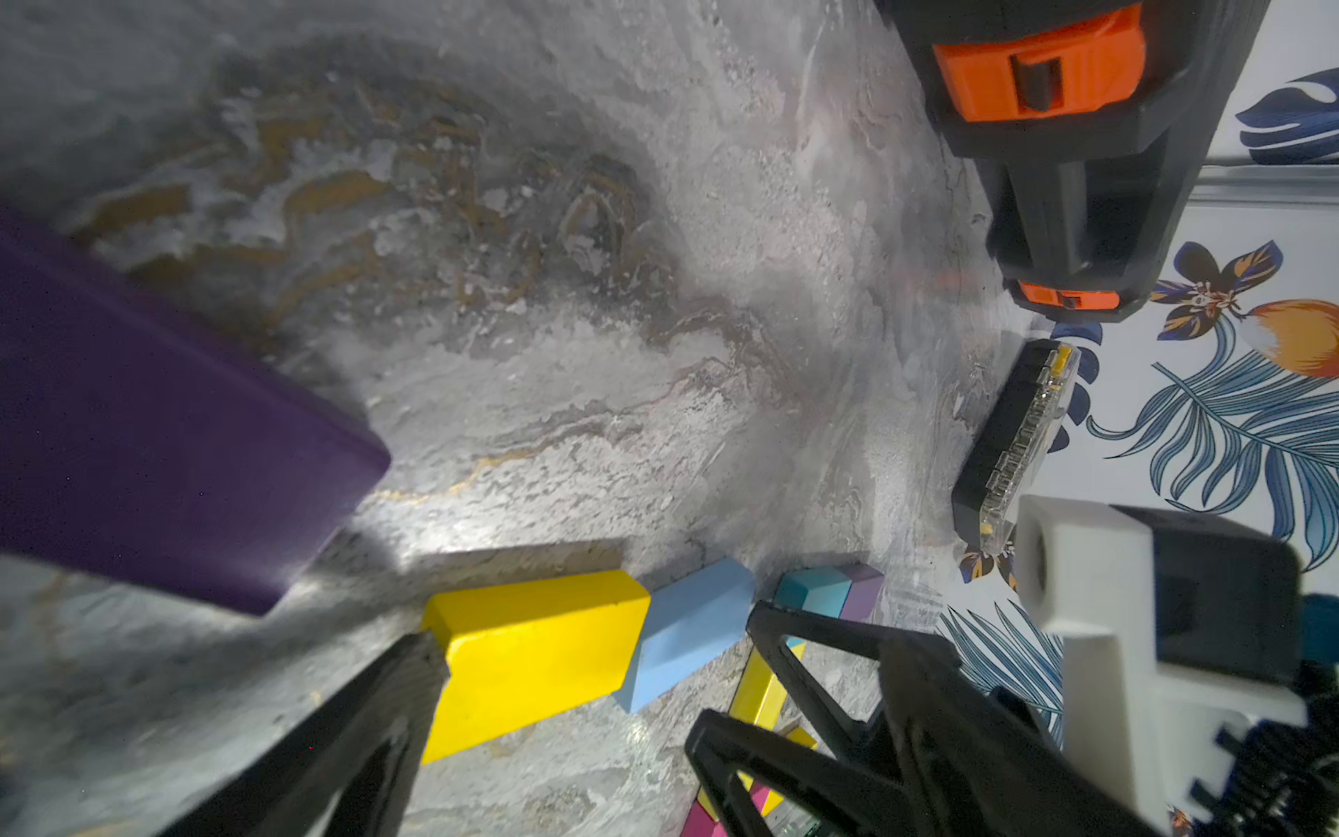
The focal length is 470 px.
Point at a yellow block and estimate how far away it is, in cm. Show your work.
Position in the image: (537, 640)
Edges: (523, 582), (542, 719)
Apparent span = √((542 - 523)² + (719 - 582)²) = 138 px
True span ≈ 3.6 cm
Depth = focal length × true span / apparent span = 470 × 3.6 / 138 = 12.3 cm
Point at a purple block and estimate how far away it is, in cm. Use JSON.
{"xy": [183, 475], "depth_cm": 6.1}
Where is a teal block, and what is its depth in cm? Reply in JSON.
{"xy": [816, 588], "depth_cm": 23.3}
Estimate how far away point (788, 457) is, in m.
0.203
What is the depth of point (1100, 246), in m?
0.260
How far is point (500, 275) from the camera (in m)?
0.096
